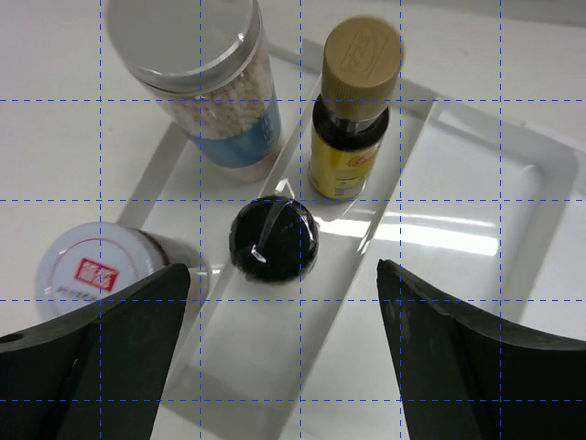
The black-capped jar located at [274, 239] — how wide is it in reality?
0.040 metres
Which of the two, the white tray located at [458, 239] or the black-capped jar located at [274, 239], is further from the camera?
the white tray
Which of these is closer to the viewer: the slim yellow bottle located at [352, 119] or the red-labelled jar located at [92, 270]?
the slim yellow bottle
